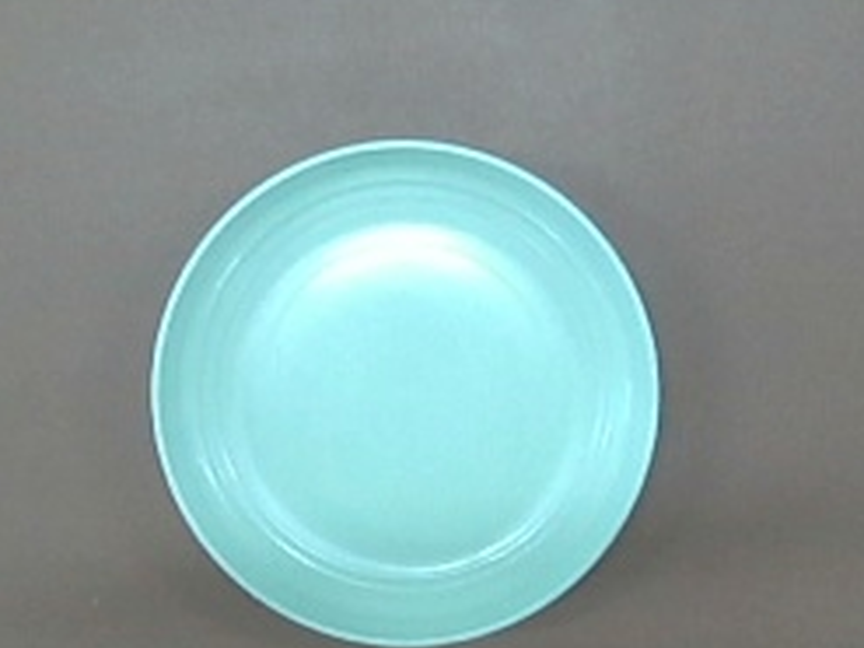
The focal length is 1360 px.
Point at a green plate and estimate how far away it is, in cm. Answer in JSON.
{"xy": [407, 394], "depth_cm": 54.9}
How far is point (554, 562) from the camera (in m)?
0.55
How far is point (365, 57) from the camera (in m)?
0.53
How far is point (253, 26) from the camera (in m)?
0.53
